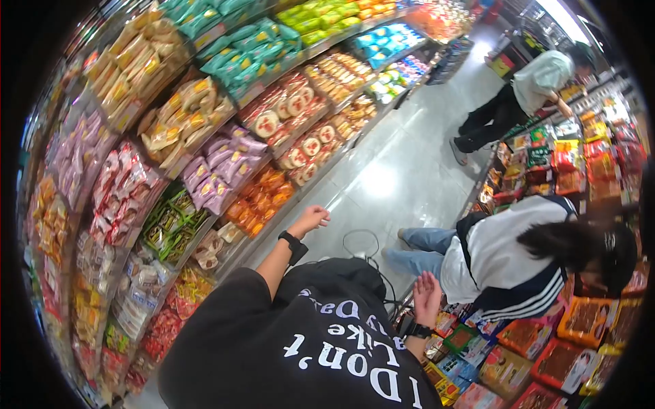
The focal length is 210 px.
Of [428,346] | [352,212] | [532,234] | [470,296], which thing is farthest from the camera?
[352,212]

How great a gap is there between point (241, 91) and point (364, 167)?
1.20m

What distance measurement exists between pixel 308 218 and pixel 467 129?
5.361 ft

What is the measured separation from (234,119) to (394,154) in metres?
1.32

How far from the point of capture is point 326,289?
0.45 metres

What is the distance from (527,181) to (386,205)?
3.852ft

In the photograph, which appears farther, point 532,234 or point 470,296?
point 470,296

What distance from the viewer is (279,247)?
1.644ft

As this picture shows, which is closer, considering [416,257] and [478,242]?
[478,242]

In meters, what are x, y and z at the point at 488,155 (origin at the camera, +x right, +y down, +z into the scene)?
(1.604, -0.562, 1.725)

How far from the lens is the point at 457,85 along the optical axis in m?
1.81

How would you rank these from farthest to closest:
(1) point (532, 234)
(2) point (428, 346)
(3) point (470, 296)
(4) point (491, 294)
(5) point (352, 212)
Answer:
(5) point (352, 212)
(2) point (428, 346)
(3) point (470, 296)
(4) point (491, 294)
(1) point (532, 234)

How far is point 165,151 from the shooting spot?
0.45 m

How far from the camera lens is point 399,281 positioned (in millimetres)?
1405

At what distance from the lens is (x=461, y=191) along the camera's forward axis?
1.70 meters

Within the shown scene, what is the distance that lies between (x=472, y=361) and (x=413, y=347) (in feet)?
1.91

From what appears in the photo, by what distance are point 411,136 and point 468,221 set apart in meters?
1.13

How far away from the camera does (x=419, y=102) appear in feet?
5.49

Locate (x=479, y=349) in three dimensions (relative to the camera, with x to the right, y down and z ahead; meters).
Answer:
(0.639, 0.629, 0.609)

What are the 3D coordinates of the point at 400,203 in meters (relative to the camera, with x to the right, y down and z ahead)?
(0.512, -0.037, 1.620)

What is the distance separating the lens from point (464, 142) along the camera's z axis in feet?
5.01

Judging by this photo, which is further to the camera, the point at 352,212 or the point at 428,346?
the point at 352,212

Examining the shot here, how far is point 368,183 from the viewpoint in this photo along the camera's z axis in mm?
1602
